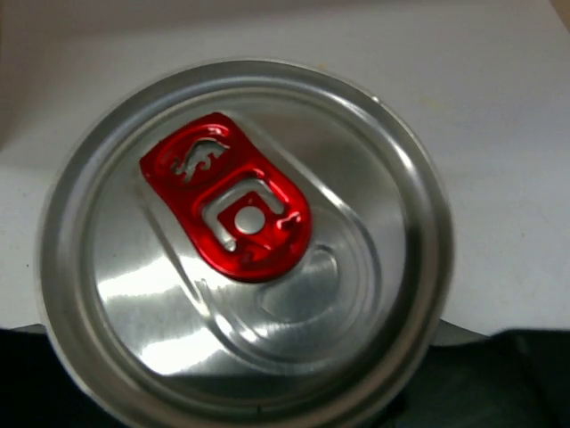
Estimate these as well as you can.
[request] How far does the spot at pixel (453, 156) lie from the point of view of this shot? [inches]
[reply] 8.0 in
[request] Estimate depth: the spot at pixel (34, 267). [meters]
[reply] 0.172 m
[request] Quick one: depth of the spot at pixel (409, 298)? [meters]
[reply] 0.171 m
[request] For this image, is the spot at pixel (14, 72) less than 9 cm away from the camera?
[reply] Nope
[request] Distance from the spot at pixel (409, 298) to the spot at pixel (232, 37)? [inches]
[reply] 7.5 in
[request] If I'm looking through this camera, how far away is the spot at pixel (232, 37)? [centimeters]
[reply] 22.5 cm
